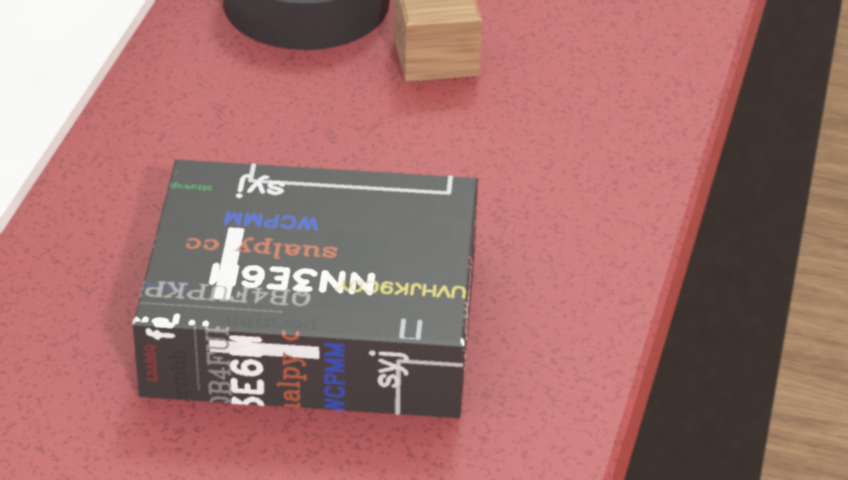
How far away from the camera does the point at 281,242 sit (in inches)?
24.61

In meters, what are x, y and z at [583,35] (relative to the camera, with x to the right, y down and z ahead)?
(0.054, -0.069, 0.754)

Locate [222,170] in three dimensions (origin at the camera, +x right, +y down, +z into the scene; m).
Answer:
(-0.059, -0.020, 0.649)

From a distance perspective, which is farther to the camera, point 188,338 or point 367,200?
point 367,200

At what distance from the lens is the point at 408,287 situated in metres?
0.61

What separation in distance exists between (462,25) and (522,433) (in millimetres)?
164

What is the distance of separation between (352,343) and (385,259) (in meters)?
0.03

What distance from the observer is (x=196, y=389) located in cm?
61.3

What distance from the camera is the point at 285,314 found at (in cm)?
60.3

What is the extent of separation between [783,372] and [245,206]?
1398mm

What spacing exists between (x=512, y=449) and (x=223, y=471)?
0.258 feet

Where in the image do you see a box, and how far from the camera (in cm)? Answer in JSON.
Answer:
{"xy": [309, 289], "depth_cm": 61.0}

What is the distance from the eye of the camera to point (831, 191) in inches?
85.56

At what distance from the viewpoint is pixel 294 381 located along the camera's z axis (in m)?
0.61

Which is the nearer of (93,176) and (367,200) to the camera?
(367,200)

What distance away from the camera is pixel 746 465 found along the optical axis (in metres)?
1.53

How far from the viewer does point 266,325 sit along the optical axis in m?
0.60
